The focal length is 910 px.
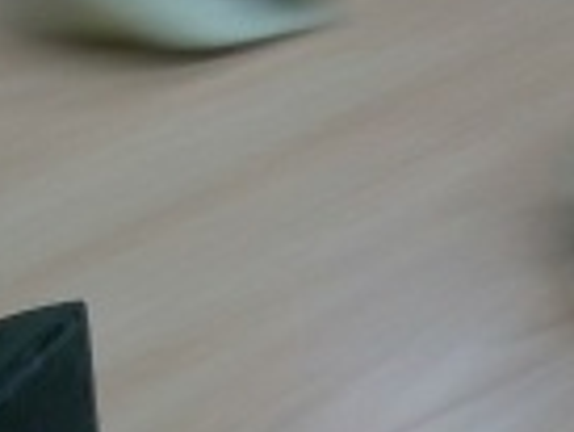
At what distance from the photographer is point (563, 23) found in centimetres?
28.5

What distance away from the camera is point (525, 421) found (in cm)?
17.0

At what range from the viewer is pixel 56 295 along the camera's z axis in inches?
7.80

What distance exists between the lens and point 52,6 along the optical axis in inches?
10.93

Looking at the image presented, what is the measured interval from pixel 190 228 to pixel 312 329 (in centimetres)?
4.2

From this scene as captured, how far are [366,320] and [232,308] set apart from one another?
0.094 ft

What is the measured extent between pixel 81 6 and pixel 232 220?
9.3 centimetres

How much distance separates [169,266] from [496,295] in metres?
0.072

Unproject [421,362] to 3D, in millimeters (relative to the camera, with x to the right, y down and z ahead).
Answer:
(28, 30, 182)

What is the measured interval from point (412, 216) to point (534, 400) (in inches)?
2.32

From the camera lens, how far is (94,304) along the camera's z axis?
196mm

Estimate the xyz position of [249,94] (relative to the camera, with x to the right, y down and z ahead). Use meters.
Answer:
(-0.009, -0.032, 0.254)

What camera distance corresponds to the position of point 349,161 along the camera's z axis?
0.232m

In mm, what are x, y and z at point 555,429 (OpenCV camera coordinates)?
(52, 41, 168)

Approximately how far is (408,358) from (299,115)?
0.088m

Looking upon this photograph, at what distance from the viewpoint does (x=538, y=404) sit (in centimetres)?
17.3

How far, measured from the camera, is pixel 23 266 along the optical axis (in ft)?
0.673

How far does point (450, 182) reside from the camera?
0.226 meters
